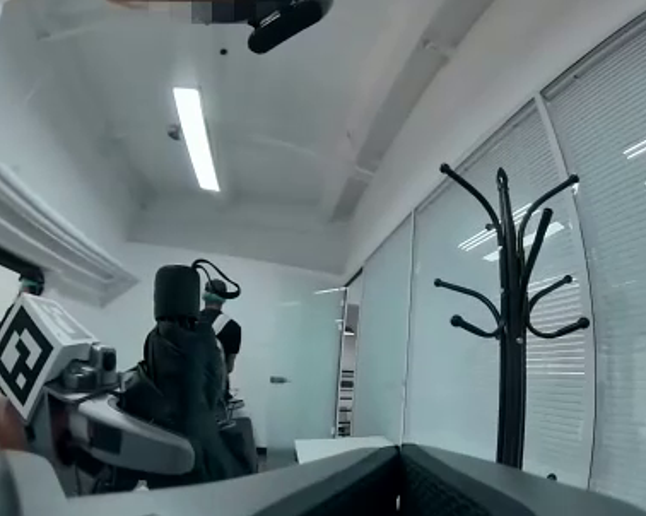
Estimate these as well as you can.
So is the point at 301,323 further from the camera than 1m, would you say? Answer yes or no.
=> Yes.
the point at 619,414 or the point at 294,322 nearer to camera
=> The point at 619,414.
What's the camera's distance to the point at 318,311? Give it in metres.
=> 3.53m.
Distance from the point at 619,414 to the point at 228,154? Give it in metres.
=> 3.83m.
So how far away from us is the point at 269,110 in this picture? Give it in metres.
=> 2.63m.
Judging from the image, how far is the point at 294,322 from the point at 318,311? Give it in metres.
=> 0.35m.
